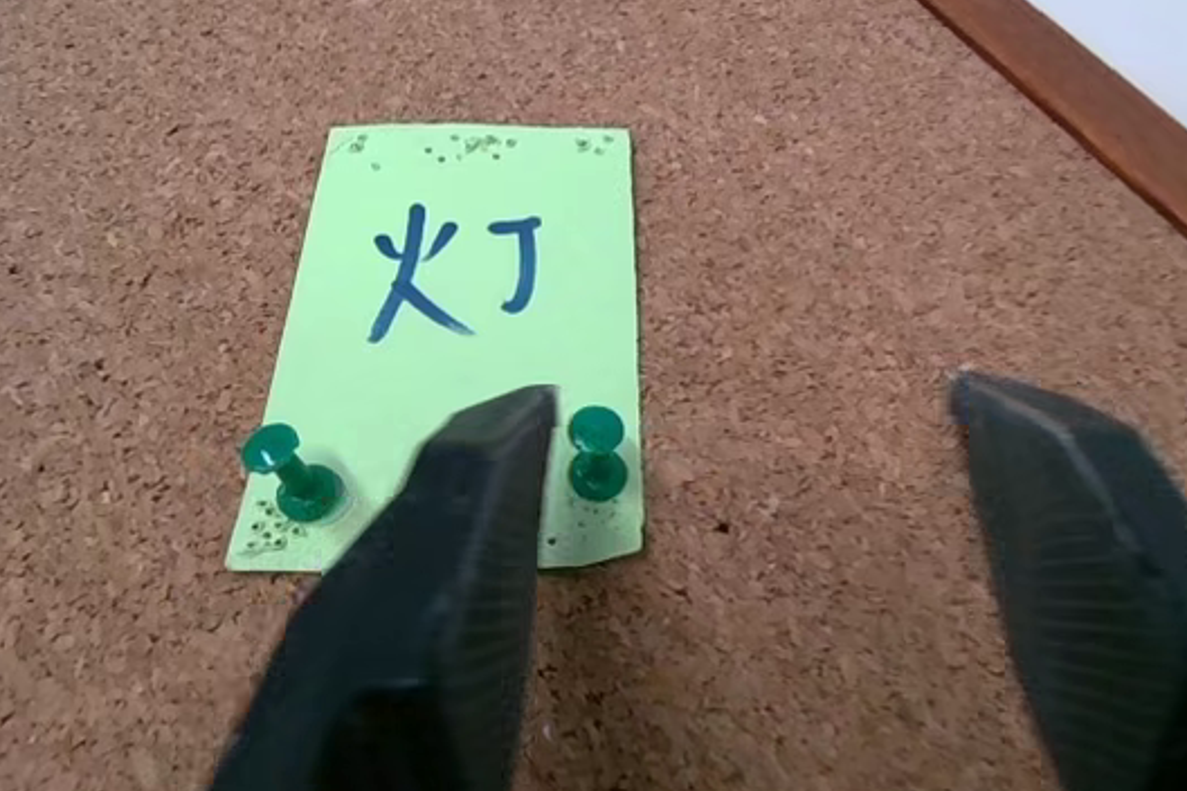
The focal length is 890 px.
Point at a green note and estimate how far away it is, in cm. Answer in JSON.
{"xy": [468, 250], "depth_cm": 13.4}
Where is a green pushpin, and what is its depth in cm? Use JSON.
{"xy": [309, 495], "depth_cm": 10.8}
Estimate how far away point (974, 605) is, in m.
0.11
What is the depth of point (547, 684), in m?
0.10
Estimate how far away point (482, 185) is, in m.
0.14
